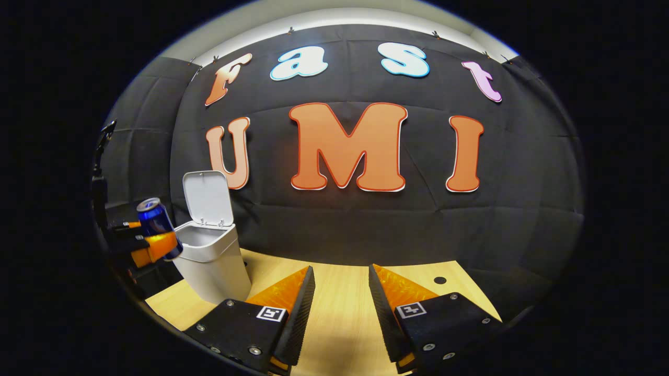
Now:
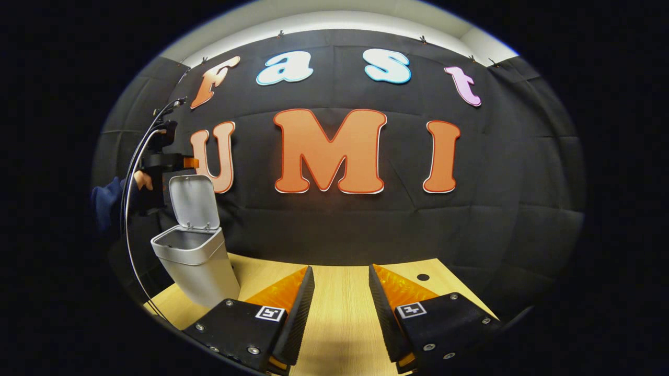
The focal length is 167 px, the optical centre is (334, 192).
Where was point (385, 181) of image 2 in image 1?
[407, 179]
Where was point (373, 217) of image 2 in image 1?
[393, 216]
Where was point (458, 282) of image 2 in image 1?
[473, 286]
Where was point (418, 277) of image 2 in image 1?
[435, 279]
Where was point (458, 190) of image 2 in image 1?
[481, 190]
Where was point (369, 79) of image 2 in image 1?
[386, 72]
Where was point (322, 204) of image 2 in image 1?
[340, 202]
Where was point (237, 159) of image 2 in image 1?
[252, 154]
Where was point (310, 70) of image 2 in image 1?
[325, 64]
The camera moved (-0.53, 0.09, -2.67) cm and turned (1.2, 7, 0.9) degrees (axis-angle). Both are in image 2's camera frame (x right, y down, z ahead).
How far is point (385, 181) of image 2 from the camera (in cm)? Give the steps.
In image 1: (407, 179)
Lens distortion: small
Without the rotation = (407, 179) rotated by (-1.2, -7, -0.9) degrees = (384, 182)
Shift in x = 384 - 385 = -1 px, too small to triangulate
Estimated depth ≈ 57.9 cm
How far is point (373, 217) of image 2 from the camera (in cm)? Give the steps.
In image 1: (393, 216)
Lens distortion: small
Without the rotation = (393, 216) rotated by (-1.2, -7, -0.9) degrees = (371, 218)
Shift in x = 371 - 373 = -2 px, too small to triangulate
Estimated depth ≈ 62.3 cm
